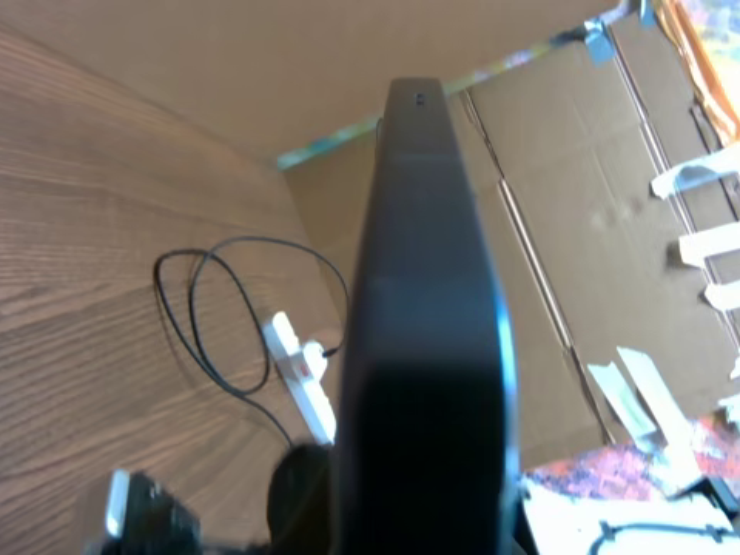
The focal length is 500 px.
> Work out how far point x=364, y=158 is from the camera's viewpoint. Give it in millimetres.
1136 mm
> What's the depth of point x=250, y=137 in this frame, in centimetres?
93.7 cm
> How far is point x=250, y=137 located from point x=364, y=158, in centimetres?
29.0 cm
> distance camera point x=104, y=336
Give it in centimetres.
42.9 cm
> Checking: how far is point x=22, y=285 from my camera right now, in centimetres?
37.2 cm
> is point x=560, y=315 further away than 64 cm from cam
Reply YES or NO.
YES
